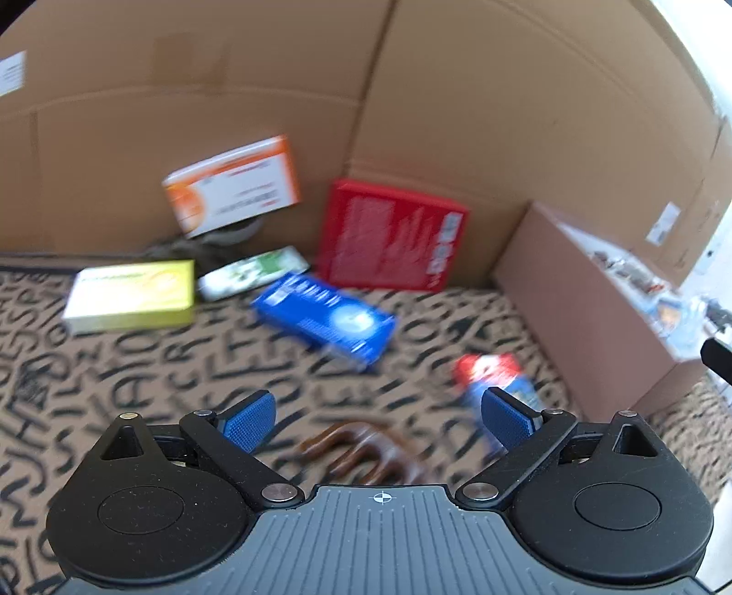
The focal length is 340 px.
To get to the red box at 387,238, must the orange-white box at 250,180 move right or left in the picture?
right

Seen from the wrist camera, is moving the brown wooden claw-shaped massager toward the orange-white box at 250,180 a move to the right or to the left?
left

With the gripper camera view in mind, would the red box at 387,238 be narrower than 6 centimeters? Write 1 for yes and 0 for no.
0

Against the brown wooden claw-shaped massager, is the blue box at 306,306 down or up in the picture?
up

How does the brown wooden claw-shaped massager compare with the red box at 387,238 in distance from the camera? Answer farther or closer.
closer

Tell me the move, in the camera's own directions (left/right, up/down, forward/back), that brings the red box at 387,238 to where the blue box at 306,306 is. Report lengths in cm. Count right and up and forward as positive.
[-6.7, -6.4, -4.1]

